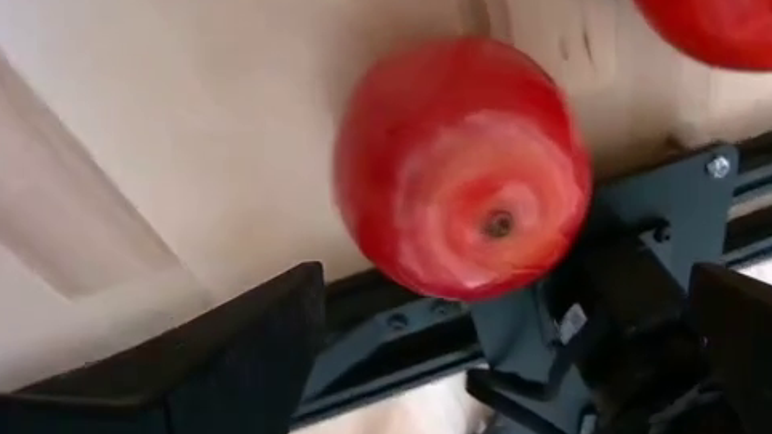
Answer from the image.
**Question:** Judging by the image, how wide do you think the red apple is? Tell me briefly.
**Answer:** Something like 2.5 in.

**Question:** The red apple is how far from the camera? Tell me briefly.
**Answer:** 4.8 in, roughly.

